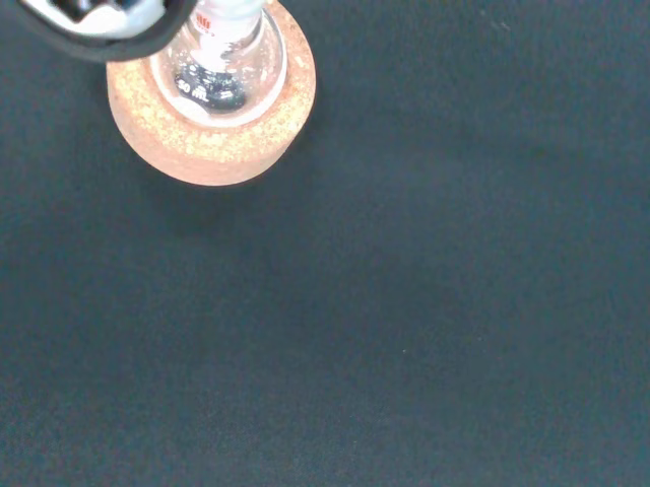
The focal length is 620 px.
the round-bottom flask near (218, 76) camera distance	225 mm.
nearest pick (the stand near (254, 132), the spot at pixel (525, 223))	The stand near (254, 132).
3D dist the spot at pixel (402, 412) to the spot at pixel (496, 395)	46 mm.
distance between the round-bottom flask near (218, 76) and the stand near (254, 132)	24 mm.
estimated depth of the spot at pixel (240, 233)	256 mm.
